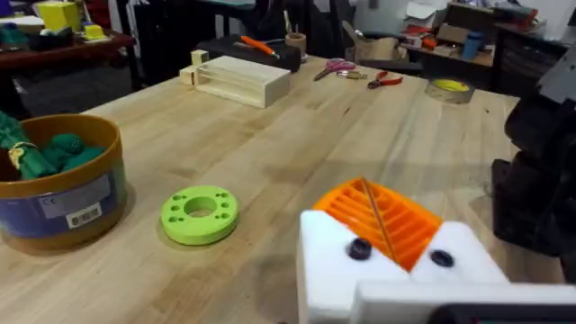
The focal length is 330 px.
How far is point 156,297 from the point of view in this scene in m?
0.308

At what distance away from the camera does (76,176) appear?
30.6 centimetres

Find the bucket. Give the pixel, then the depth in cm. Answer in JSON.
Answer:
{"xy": [58, 190], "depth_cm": 30.1}

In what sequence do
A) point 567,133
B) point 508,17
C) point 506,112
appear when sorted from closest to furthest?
point 567,133, point 506,112, point 508,17

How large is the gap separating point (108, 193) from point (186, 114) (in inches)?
12.30

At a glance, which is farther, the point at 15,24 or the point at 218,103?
the point at 15,24

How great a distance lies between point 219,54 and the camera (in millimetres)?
802

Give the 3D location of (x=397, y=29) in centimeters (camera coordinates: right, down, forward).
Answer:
(71.5, -87.0, 209.4)

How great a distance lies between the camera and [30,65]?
1.187 meters

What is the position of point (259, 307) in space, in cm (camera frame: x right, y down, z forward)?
(-2.4, 13.3, 30.6)

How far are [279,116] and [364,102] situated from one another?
0.693 ft

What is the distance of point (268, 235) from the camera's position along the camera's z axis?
1.254 ft

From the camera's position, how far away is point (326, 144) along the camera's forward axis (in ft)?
1.868

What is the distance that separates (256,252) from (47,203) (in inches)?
8.12

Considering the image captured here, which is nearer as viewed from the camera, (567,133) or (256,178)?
(567,133)

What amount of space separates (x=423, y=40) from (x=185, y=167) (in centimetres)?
183.3

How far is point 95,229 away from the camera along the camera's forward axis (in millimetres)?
353

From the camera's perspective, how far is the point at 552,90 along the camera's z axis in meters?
0.343
